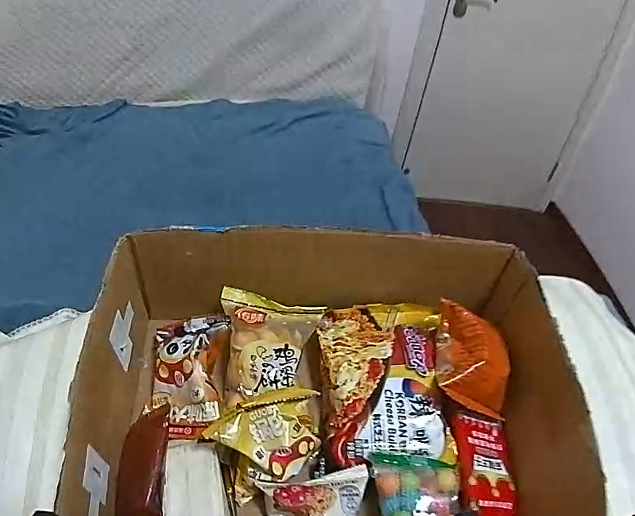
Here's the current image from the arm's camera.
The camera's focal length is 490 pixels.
Tell me if the spot at x=15, y=436 is farther away than the spot at x=542, y=122. Answer yes or no. No
Pick the nearer of the spot at x=563, y=405 and the spot at x=185, y=20. spot at x=563, y=405
Depth to the spot at x=83, y=277, please. (Unit: centimetres) Leave out the unit. 89
